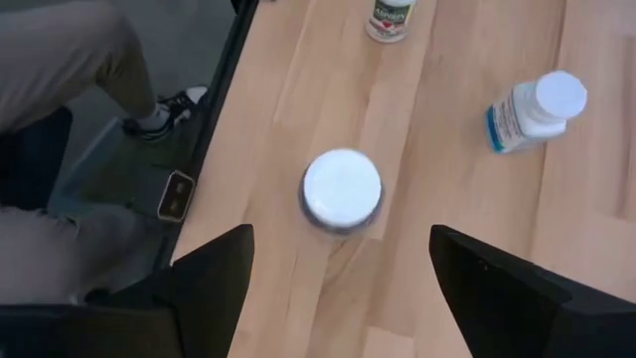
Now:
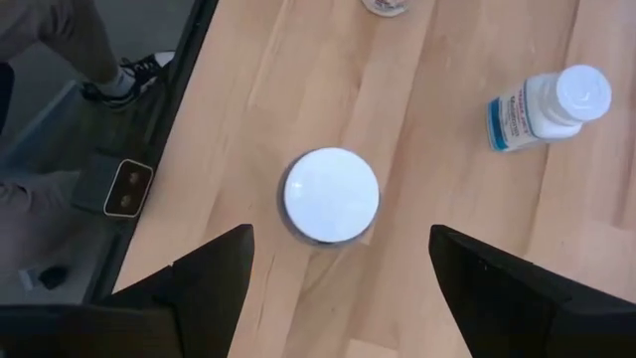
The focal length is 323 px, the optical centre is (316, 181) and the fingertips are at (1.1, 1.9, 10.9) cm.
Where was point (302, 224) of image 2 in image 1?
[320, 219]
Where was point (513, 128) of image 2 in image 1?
[506, 130]
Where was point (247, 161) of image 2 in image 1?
[274, 169]
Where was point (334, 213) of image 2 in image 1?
[343, 202]
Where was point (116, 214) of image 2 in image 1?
[167, 217]
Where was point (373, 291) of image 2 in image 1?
[388, 283]
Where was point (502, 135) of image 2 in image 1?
[497, 137]
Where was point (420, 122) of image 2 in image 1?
[424, 131]
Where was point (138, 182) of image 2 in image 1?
[183, 191]
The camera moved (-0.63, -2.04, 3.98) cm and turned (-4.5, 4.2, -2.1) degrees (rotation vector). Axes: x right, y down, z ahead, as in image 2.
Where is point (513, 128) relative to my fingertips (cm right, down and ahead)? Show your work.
Same point in image 1: (506, 130)
Lens distortion: small
With the camera's turn undone = (506, 130) rotated by (4.5, -4.2, 2.1) degrees = (480, 113)
Disparity in x = 480 - 513 = -33 px
Pixels from centre = 480 - 316 = 164 px
Depth = (focal length * move right - pixels from centre * move ahead) / disparity = (323 * (-0.63) - 164 * 3.98) / (-33) = (-203.49 - 652.72) / (-33) = -856.21 / (-33) = 25.9 cm
Right of the camera: about 16.0 cm
Down from the camera: about -4.3 cm
From the fingertips = (right, down, depth) - fingertips = (16.0, -4.3, 25.9) - (1.1, 1.9, 10.9) = (14.9, -6.2, 15.0) cm
Between the fingers? no
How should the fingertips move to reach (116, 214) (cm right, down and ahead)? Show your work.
Same point in image 1: (167, 217)
Lens distortion: small
With the camera's turn undone = (167, 217) rotated by (4.5, -4.2, 2.1) degrees = (137, 186)
Disparity in y = 186 - 214 = -28 px
Pixels from centre = 186 - 181 = 5 px
Depth = (focal length * move down - pixels from centre * move ahead) / disparity = (323 * (-2.04) - 5 * 3.98) / (-28) = (-658.92 - 19.9) / (-28) = -678.82 / (-28) = 24.2 cm
Right of the camera = (x - centre x) * depth / focal length = (116 - 316) * 24.2 / 323 = -15.0 cm
Down from the camera = (y - centre y) * depth / focal length = (214 - 181) * 24.2 / 323 = 2.5 cm
From the fingertips = (right, down, depth) - fingertips = (-15.0, 2.5, 24.2) - (1.1, 1.9, 10.9) = (-16.1, 0.6, 13.3) cm
Between the fingers? no
